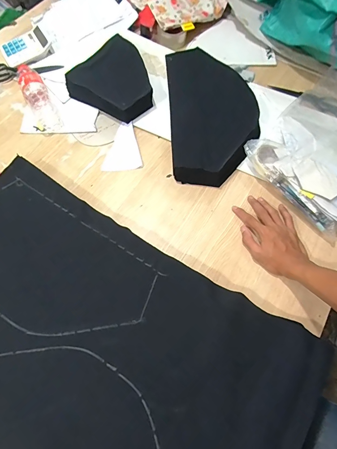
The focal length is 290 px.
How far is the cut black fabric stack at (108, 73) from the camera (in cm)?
81.3
